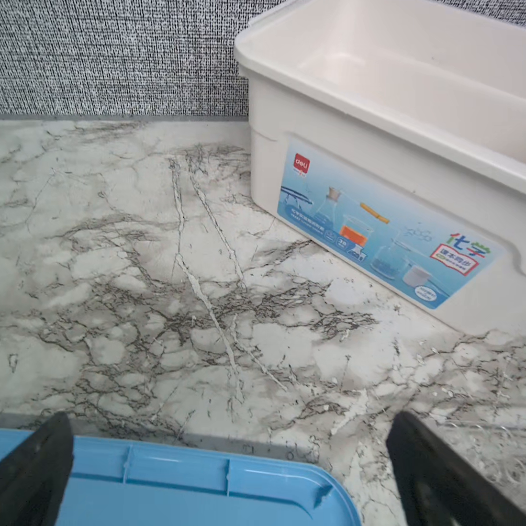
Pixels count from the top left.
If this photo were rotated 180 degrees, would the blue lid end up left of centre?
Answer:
no
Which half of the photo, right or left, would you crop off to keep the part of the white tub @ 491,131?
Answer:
left
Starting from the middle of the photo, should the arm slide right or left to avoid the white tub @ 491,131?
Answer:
left
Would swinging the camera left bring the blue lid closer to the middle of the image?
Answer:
yes
